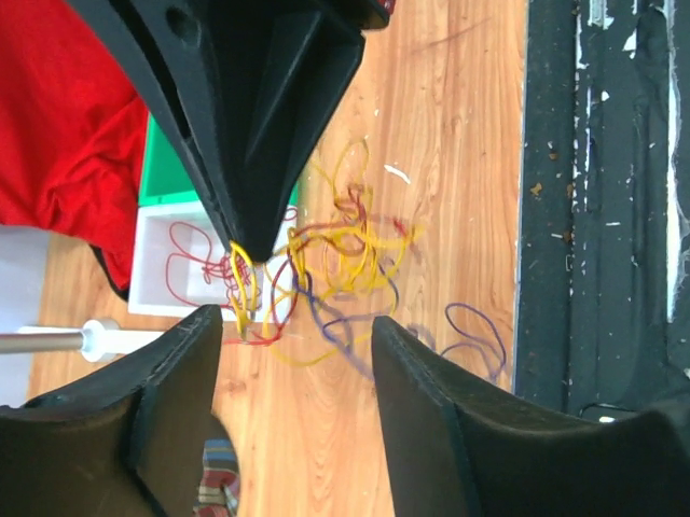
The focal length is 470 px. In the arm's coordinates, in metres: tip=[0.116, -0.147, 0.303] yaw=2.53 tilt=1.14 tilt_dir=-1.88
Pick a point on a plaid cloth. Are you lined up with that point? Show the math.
Plaid cloth: at (217, 494)
Where the gripper would land if it went straight down: (486, 338)
Gap right in the picture ≈ -0.273 m
Gap up in the picture ≈ -0.168 m
Picture right, in the arm's axes = (cos(yaw), sin(yaw)) = (cos(2.53), sin(2.53)) = (-0.819, 0.574)
Picture up, in the arm's axes = (-sin(yaw), cos(yaw)) = (-0.574, -0.819)
Move = gap right × picture right + gap up × picture up = -0.273 × (-0.819, 0.574) + (-0.168) × (-0.574, -0.819) = (0.320, -0.019) m
Goal = tip + move = (0.116, -0.147) + (0.320, -0.019) = (0.436, -0.166) m
Distance to move = √(0.320² + (-0.019)²) = 0.321 m
Lined up (within 0.02 m)? 0.321 ≥ 0.02, so no
